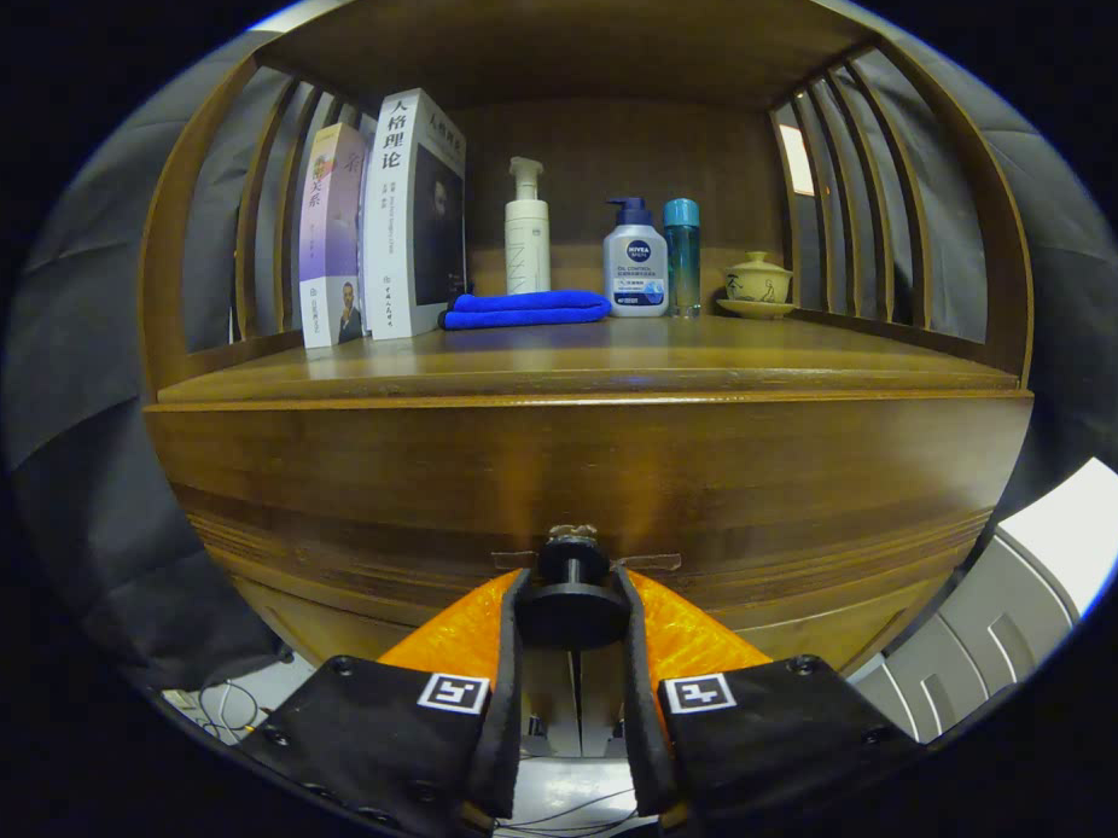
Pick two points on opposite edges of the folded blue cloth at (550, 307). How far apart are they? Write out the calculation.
True size ~ 13.7 cm
Edges: (446, 313), (612, 305)
Size in the image = sqrt((612 - 446)**2 + (313 - 305)**2) = 166 px
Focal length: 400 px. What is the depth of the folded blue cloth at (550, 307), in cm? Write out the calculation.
Distance from the camera = focal length * true size / size in the image = 400 * 13.7 / 166 = 33.0 cm
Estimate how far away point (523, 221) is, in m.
0.33
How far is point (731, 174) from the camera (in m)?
0.39
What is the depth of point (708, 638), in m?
0.09
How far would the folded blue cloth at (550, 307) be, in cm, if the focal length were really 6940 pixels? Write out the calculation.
Distance from the camera = focal length * true size / size in the image = 6940 * 13.7 / 166 = 572.8 cm
